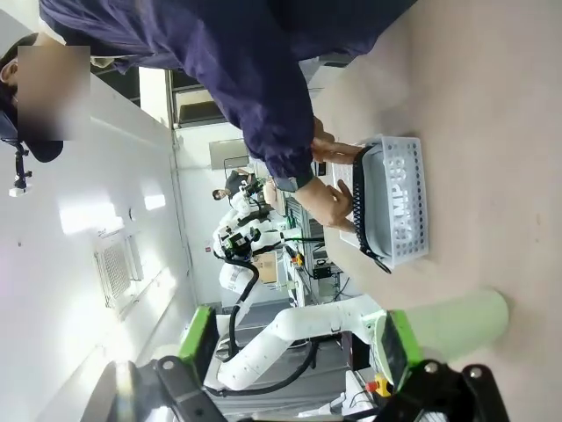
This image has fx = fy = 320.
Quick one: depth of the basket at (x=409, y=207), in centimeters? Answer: About 48.9cm from the camera.
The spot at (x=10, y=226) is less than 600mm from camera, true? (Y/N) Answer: N.
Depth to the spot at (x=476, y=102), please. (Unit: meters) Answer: It's about 0.322m away.
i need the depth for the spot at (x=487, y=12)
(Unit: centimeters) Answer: Around 25.1cm.
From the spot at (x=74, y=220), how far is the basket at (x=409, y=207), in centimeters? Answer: I get 262.7cm.
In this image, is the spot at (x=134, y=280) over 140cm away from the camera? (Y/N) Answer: Y.
